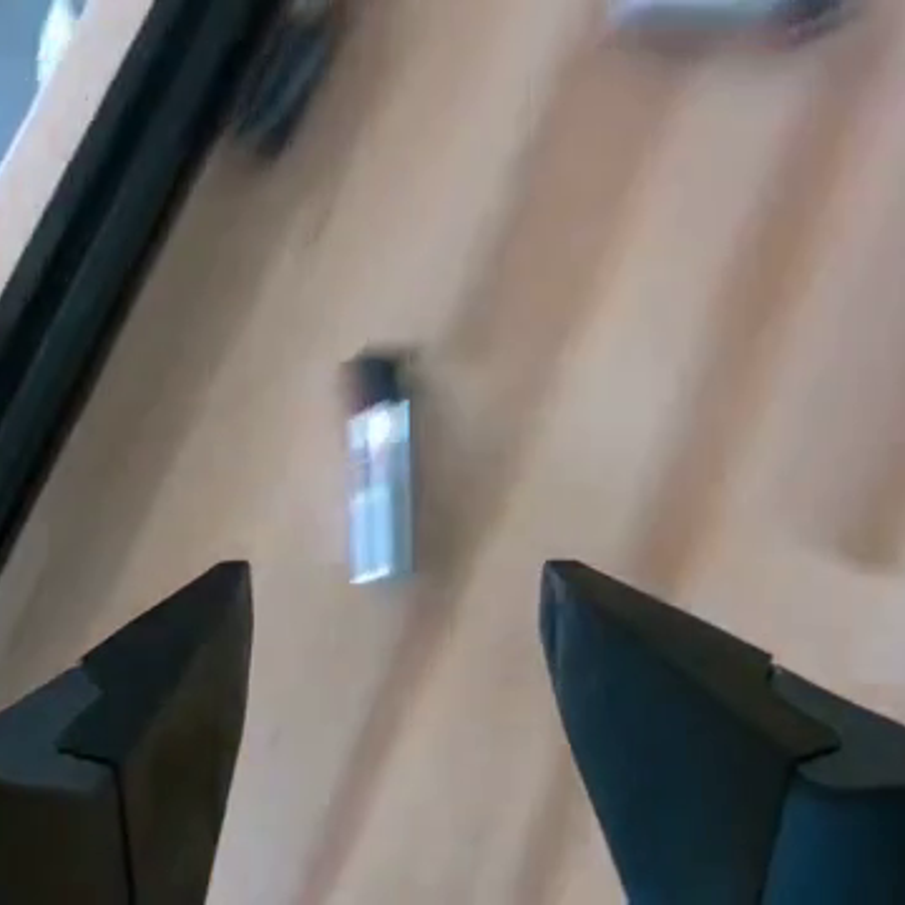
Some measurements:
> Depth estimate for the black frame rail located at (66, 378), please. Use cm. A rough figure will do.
17 cm
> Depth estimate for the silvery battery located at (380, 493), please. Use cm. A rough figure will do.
18 cm
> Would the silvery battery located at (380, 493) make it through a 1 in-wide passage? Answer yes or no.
yes
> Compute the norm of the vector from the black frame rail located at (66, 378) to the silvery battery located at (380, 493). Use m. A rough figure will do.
0.07 m
